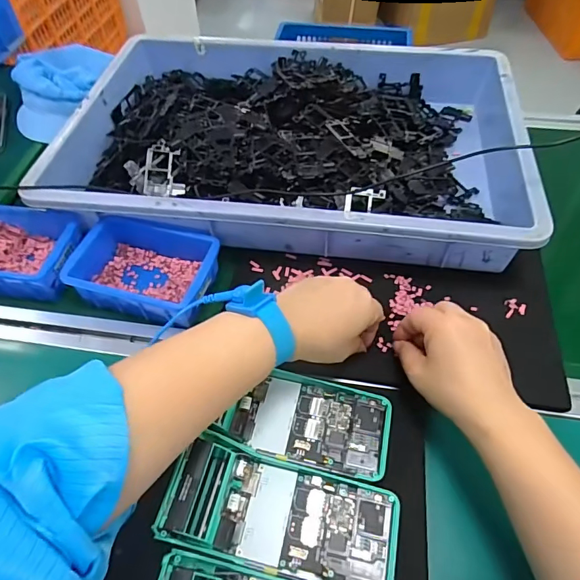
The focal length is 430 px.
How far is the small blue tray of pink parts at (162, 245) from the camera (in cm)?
47.4
